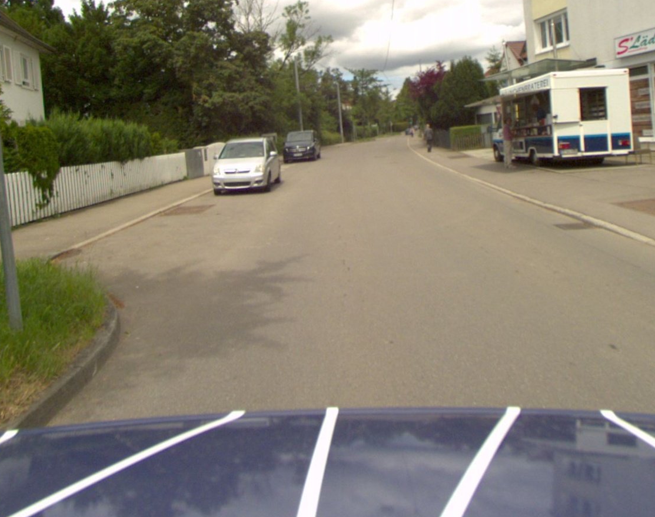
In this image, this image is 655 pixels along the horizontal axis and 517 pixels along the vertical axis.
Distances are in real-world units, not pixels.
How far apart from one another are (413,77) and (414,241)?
40.8 m

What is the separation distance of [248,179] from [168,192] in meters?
3.66

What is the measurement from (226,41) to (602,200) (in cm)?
2302

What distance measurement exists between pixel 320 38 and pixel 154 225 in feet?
155

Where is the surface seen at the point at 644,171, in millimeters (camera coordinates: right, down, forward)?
(8630, -2336, 14248)

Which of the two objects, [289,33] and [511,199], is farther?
[289,33]

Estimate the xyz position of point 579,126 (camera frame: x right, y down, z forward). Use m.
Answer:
(7.13, -3.65, 14.52)

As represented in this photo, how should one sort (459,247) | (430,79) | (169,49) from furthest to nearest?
(430,79) → (169,49) → (459,247)

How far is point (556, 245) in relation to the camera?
7686 mm

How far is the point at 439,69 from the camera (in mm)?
37736

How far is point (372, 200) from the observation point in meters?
13.5

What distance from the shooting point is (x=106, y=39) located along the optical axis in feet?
85.4

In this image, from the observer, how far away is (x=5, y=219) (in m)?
10.2

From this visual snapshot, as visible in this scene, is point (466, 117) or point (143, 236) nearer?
point (143, 236)

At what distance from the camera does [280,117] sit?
43.9m

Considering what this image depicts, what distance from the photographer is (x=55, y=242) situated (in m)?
9.73

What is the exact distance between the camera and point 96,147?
1378cm

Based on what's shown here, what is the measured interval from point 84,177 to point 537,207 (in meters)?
10.4

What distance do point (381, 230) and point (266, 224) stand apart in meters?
2.38

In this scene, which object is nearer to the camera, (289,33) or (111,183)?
(111,183)

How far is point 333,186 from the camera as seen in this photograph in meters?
17.2

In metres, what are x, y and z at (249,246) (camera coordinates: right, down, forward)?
(-1.21, -0.22, 8.67)

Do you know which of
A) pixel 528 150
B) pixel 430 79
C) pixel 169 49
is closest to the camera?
pixel 528 150
